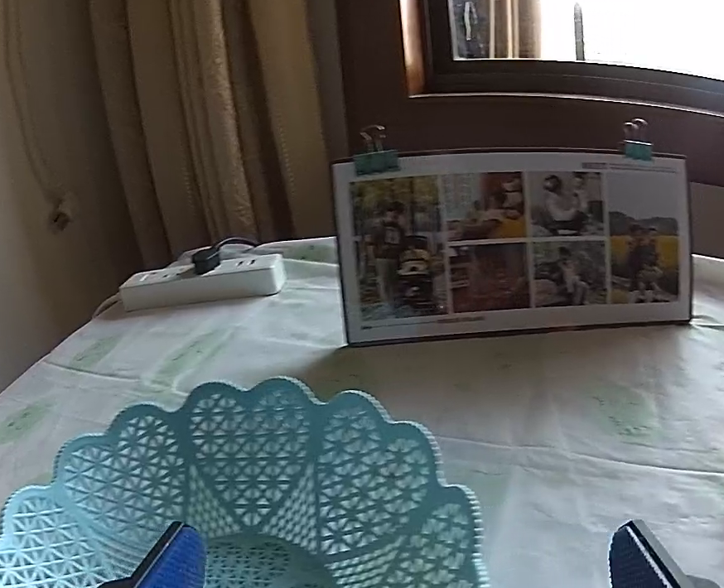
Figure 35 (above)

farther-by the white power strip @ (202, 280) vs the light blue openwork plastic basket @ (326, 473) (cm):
28
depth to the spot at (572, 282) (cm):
38
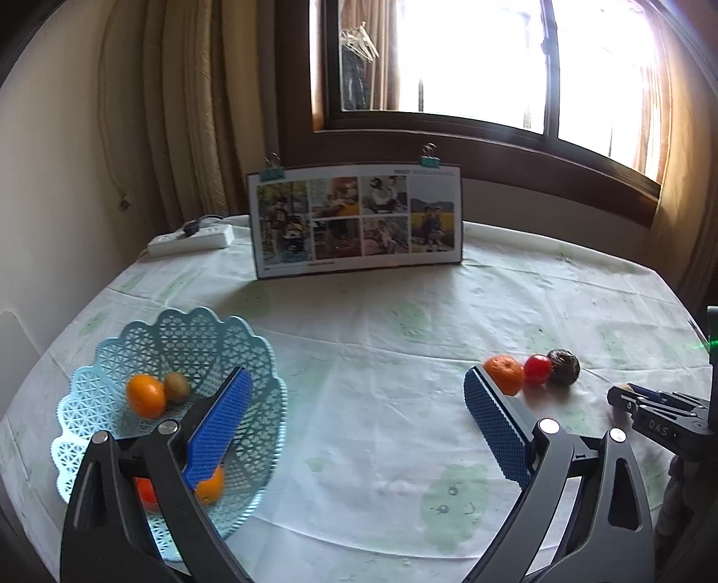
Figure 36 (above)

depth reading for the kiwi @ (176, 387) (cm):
19
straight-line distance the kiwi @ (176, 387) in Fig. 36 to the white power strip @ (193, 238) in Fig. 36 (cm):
34
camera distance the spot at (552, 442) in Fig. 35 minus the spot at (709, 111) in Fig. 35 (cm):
-35
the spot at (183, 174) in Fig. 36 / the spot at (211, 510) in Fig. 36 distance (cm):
84
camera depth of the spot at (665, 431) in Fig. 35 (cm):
26
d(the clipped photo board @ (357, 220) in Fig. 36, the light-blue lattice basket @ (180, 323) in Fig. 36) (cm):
25
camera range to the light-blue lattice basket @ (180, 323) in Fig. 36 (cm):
22
